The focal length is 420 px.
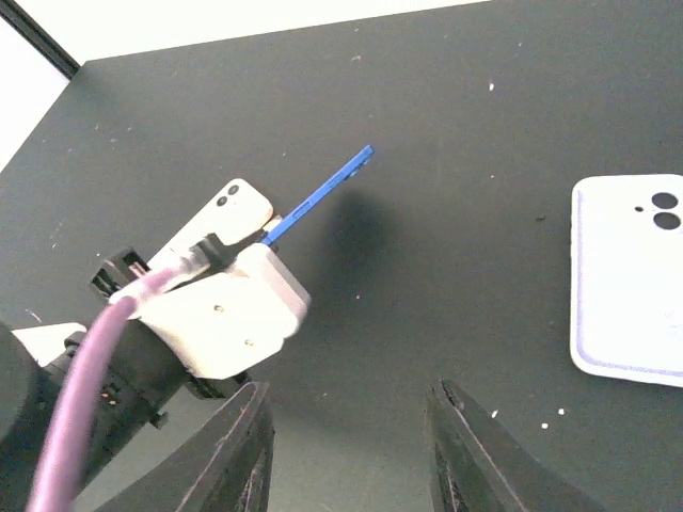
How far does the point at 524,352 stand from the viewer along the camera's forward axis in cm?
28.6

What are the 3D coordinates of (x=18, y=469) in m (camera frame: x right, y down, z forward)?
(-0.102, 0.068, 0.133)

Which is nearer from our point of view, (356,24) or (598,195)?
(598,195)

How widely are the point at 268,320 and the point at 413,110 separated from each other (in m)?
0.330

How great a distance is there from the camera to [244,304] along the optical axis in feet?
0.582

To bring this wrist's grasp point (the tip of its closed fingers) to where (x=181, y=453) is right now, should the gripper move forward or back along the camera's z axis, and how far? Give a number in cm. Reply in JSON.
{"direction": "back", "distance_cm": 3.4}

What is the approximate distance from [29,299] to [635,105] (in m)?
0.682

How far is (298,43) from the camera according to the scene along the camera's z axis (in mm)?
574

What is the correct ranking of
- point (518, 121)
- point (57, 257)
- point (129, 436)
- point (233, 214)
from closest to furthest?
point (129, 436) → point (518, 121) → point (233, 214) → point (57, 257)

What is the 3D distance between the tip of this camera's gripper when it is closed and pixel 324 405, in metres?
0.237

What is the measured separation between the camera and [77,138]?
67.8 centimetres

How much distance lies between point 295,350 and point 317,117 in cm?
27.4

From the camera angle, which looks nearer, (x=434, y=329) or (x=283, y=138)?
(x=434, y=329)

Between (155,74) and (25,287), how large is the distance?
390 mm

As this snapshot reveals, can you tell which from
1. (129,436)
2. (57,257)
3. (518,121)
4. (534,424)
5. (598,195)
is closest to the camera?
(129,436)

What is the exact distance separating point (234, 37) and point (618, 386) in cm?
67.0

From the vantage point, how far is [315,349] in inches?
13.55

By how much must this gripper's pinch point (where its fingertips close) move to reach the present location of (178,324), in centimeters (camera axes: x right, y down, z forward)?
(-7.8, -0.1, 10.1)

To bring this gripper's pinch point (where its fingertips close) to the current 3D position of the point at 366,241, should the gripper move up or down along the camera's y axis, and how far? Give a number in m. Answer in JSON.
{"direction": "up", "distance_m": 0.047}

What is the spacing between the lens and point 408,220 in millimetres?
372

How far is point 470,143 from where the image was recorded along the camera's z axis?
1.273 ft

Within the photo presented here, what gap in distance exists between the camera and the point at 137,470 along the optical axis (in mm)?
349

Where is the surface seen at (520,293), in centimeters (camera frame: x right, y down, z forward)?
(13.5, 2.7, 30.6)

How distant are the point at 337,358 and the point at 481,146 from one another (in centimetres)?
23.0

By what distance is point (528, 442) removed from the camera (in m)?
0.261

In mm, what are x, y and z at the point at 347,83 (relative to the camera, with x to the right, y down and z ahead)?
(12, -206, 493)

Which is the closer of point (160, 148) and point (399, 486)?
point (399, 486)
